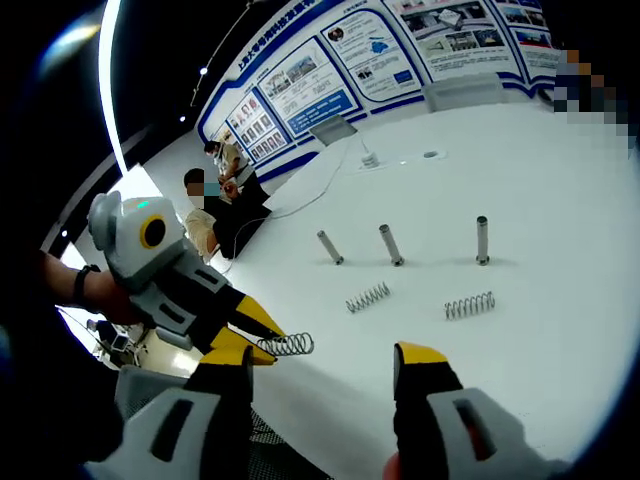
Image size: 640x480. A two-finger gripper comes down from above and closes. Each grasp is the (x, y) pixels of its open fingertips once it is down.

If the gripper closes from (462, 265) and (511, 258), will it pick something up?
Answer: No

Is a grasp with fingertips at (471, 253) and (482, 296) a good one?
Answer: No

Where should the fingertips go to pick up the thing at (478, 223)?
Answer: [[469, 242], [496, 242]]

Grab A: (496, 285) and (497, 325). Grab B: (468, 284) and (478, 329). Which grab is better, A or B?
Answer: B

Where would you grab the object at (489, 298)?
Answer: [[467, 291], [474, 323]]

